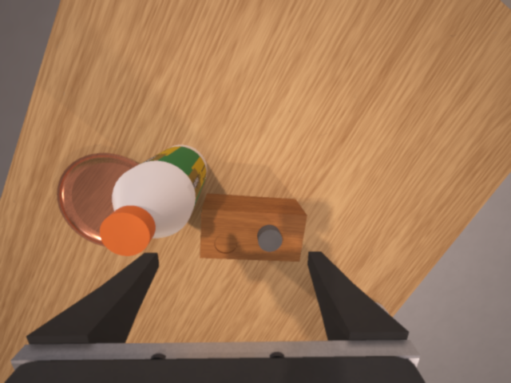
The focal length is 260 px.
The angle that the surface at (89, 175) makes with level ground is 0°.
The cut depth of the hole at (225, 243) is 0.003 meters.
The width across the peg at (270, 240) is 0.029 meters.
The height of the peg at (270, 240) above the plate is 0.014 meters.
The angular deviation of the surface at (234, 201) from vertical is 0°.
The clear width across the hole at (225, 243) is 0.028 meters.
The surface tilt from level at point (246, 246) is 0°.
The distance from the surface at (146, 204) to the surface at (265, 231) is 0.151 meters.
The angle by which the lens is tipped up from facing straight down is 18°.
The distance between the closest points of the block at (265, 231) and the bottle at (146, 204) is 0.013 meters.
